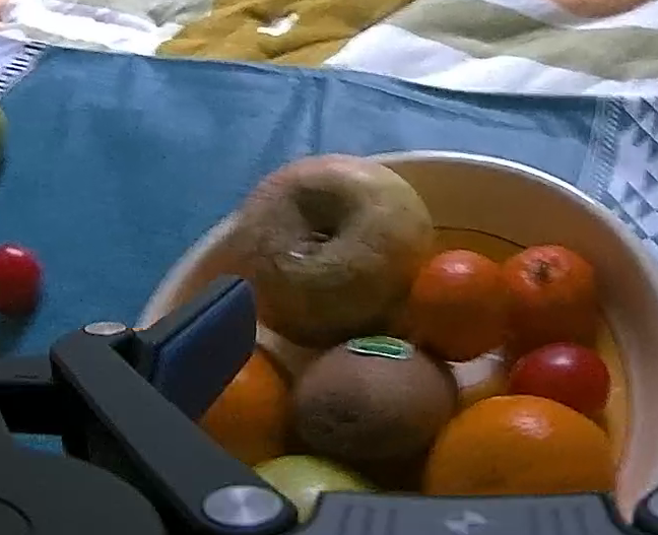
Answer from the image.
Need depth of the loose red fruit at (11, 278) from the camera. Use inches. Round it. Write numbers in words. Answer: fourteen inches
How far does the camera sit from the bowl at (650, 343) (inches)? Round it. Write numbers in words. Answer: ten inches
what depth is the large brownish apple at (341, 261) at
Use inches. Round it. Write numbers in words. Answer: ten inches
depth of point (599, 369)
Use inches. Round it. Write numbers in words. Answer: nine inches
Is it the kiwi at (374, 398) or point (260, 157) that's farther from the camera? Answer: point (260, 157)
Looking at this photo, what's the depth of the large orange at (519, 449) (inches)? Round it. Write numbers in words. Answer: eight inches
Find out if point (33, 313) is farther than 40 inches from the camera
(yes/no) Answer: no
